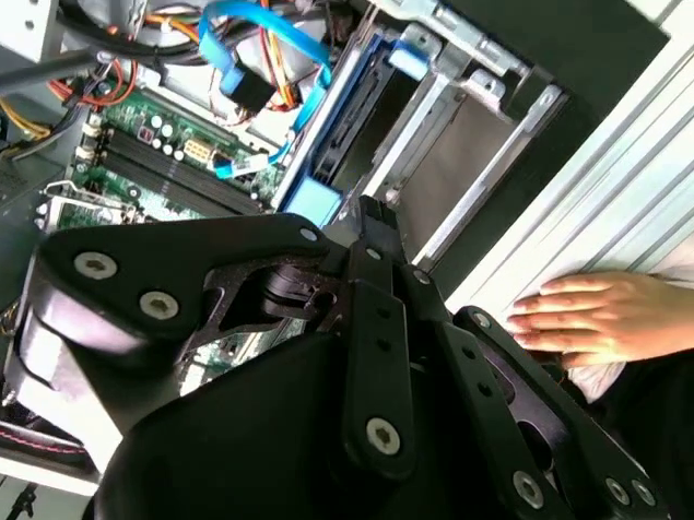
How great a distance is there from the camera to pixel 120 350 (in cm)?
6.7

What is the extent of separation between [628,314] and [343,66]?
1.232 ft

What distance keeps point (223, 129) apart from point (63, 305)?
1.028 ft

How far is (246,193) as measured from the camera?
0.369m

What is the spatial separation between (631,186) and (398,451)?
420 millimetres

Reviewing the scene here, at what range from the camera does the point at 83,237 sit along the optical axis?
0.245ft

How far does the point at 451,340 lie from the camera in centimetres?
9.7

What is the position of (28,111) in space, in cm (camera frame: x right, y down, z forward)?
(-25.6, -11.9, 34.3)

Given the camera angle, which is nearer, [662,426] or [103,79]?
[103,79]

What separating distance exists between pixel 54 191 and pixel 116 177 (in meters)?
0.048

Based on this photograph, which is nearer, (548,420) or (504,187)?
(548,420)

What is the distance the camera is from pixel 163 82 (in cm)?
33.4

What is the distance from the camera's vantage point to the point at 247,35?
0.264 m

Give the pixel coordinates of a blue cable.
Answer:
(260, 13)

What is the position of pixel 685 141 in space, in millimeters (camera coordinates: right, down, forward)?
(289, -101, 365)

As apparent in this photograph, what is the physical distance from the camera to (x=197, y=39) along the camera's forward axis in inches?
10.26

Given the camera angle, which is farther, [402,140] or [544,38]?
[402,140]

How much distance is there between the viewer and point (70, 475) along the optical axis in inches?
12.67
